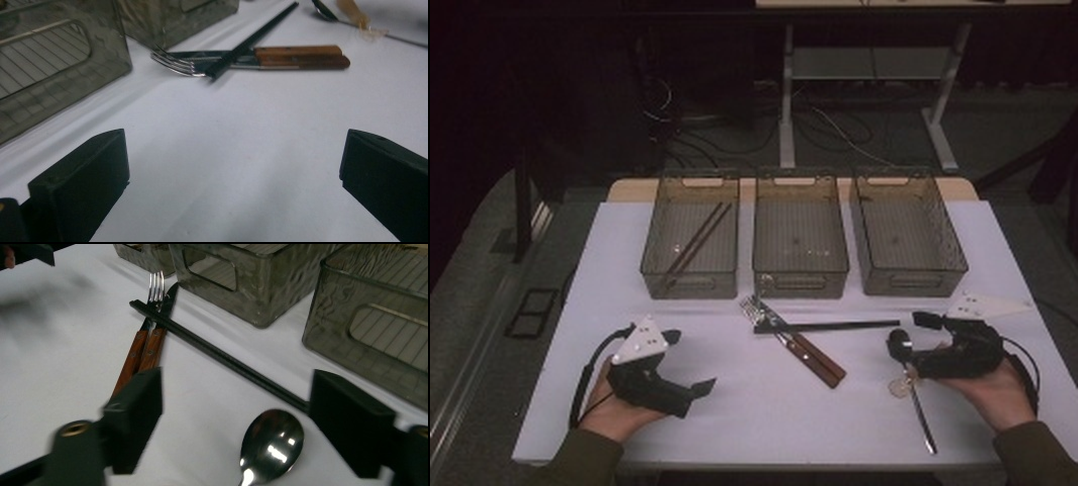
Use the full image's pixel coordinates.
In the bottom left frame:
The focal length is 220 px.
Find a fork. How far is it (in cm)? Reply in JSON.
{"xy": [155, 286], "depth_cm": 29.3}
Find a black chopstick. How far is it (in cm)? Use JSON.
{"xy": [217, 358], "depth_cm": 20.5}
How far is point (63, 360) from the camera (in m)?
0.237
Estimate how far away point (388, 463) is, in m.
0.063
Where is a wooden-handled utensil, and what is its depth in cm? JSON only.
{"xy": [132, 358], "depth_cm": 20.9}
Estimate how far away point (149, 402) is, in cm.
8.0
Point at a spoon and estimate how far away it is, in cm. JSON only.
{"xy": [272, 443], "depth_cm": 14.0}
